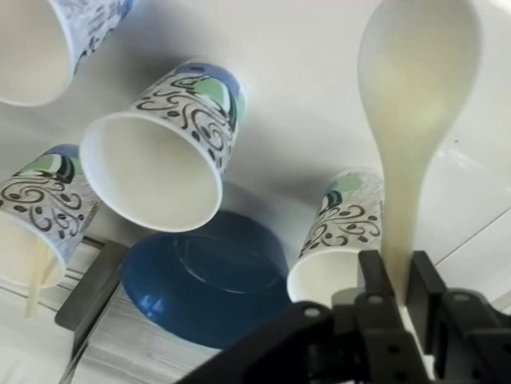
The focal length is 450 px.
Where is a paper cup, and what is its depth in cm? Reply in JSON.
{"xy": [42, 204], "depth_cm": 34.4}
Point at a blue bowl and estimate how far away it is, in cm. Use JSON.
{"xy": [206, 272], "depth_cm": 50.3}
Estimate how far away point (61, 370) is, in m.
0.49
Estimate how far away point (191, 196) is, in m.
0.31
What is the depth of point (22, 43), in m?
0.25
